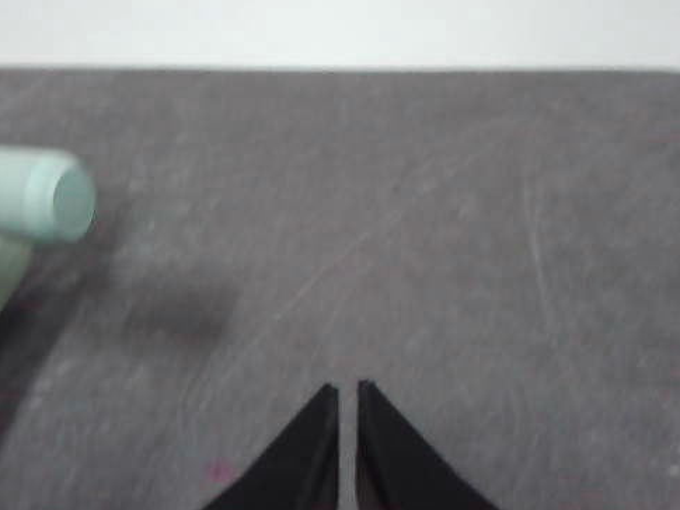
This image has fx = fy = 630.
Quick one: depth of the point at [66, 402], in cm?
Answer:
Around 27.7cm.
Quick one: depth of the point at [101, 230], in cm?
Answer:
Around 39.6cm.
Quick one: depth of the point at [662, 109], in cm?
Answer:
Around 59.0cm.
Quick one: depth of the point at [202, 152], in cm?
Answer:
Around 49.4cm.
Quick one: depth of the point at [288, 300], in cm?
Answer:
Around 34.0cm.
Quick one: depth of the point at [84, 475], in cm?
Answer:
Around 24.6cm.
